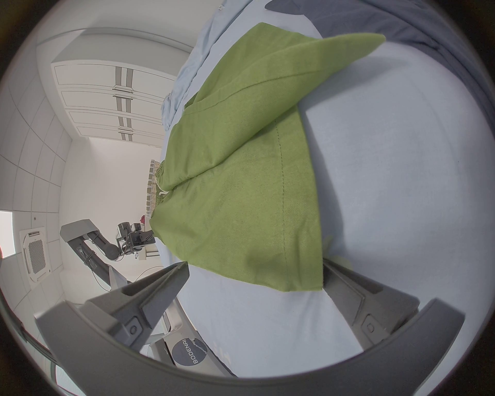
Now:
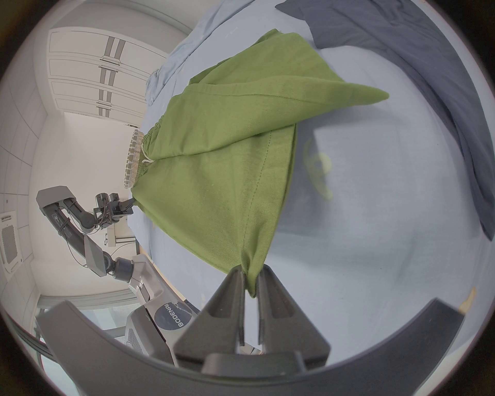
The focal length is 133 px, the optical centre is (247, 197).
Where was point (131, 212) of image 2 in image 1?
[152, 241]
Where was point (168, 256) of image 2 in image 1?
[185, 296]
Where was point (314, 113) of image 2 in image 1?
moved
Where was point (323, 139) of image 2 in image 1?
[352, 239]
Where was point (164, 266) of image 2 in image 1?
[183, 302]
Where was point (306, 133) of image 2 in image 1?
[326, 223]
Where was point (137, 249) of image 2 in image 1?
hidden
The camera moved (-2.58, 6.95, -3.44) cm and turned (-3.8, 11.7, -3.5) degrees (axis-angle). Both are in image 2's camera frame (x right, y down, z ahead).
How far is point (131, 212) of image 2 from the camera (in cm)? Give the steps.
In image 1: (152, 241)
Lens distortion: too large to triangulate
Depth by eye ≈ 41.1 cm
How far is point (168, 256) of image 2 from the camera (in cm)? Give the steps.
In image 1: (185, 296)
Lens distortion: too large to triangulate
Depth by eye ≈ 27.1 cm
